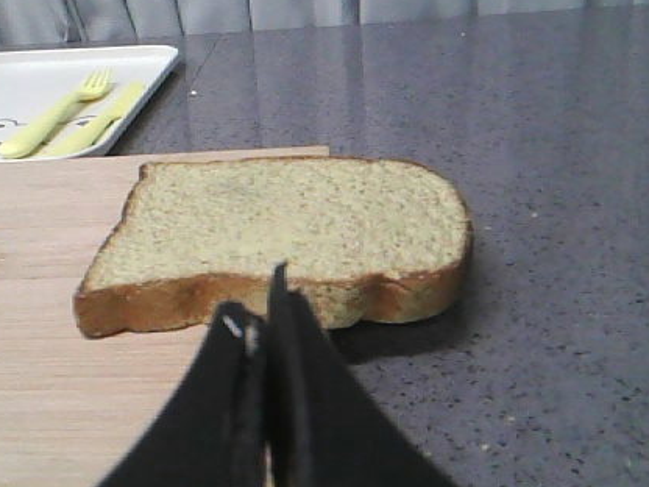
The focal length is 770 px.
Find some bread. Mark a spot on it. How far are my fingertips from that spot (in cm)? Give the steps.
Where the fingertips would meet: pixel (269, 358), depth ≈ 11.7 cm
Bread: pixel (373, 234), depth ≈ 28.6 cm
Ahead = object depth - fingertip depth = 28.6 - 11.7 = 16.9 cm
Right of the fingertips ≈ 4.3 cm
Down from the fingertips ≈ 0.1 cm
Distance = √(ahead² + right² + down²) = √(16.9² + 4.3² + 0.1²) = 17.4 cm
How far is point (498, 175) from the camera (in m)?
0.41
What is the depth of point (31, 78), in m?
0.66
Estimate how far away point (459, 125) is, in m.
0.48
